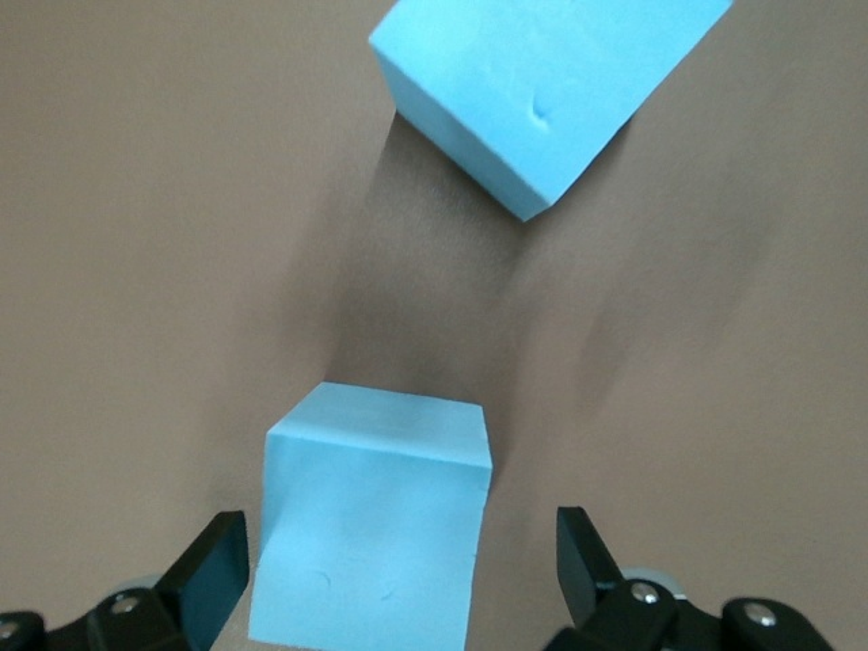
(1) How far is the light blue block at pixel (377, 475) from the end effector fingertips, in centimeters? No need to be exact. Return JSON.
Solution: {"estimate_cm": 4}
